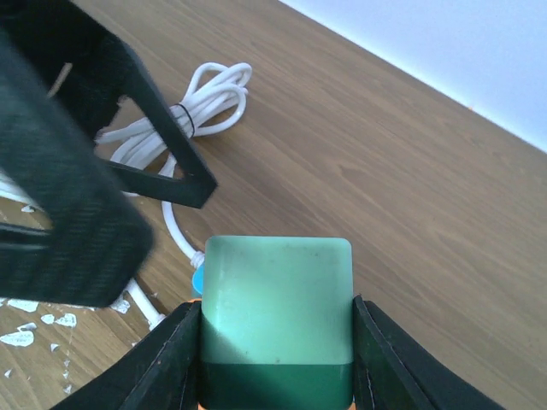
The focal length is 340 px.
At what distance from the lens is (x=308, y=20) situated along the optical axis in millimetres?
493

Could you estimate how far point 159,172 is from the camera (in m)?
0.276

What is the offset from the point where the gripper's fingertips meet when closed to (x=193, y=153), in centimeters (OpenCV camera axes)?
(-3.5, -5.6, 4.7)

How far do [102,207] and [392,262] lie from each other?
0.268 meters

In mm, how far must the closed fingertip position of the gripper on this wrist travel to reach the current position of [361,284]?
185

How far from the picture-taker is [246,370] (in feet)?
0.271

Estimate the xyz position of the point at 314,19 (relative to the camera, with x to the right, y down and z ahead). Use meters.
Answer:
(0.061, -0.293, 0.520)

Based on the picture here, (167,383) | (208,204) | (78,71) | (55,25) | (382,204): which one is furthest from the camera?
(382,204)

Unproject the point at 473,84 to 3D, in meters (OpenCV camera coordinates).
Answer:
(0.267, -0.163, 0.444)

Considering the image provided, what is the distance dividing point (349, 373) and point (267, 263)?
0.035 metres

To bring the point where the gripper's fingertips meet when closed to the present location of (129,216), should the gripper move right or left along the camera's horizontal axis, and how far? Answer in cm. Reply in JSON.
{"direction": "left", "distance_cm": 2.4}

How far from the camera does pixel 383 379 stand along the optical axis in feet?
0.218

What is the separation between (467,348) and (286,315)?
0.235 metres

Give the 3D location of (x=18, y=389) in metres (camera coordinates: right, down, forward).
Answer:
(-0.145, 0.104, 0.187)

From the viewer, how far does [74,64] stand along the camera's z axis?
0.436ft

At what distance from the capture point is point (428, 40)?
0.444 meters

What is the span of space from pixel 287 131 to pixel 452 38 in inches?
10.57

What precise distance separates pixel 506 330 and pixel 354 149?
8.25 inches

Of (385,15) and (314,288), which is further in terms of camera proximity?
(385,15)

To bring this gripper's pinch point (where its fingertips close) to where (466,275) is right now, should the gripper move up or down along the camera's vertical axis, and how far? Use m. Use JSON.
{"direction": "down", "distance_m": 0.027}

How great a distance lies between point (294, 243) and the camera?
8.9 centimetres

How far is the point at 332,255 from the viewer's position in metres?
0.087

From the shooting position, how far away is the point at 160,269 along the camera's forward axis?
0.242 m

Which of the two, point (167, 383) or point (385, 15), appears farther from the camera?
point (385, 15)

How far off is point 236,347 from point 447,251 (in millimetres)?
274

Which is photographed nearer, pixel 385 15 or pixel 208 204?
pixel 208 204

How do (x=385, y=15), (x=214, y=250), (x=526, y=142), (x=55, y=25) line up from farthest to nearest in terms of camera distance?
(x=385, y=15) → (x=526, y=142) → (x=55, y=25) → (x=214, y=250)
